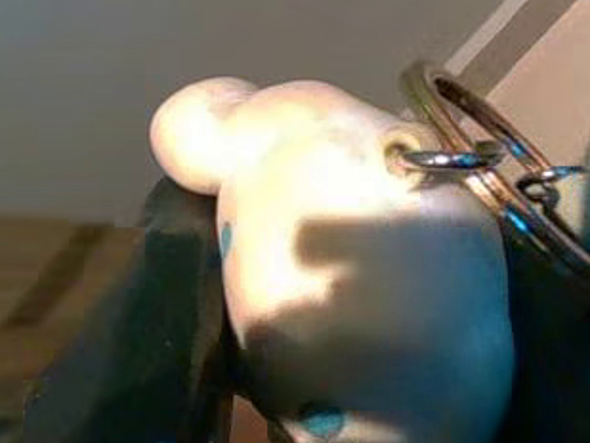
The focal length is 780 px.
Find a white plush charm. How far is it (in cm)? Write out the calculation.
Pixel: (367, 302)
Edge pixels: (242, 352), (500, 252)
Apparent size = sqrt((500 - 242)**2 + (352 - 252)**2) = 277 px
Physical size ~ 2.5 cm
Distance from the camera = focal length * physical size / apparent size = 780 * 2.5 / 277 = 7.0 cm
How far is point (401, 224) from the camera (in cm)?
6.8
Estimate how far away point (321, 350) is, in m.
0.066
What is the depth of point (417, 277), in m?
0.065
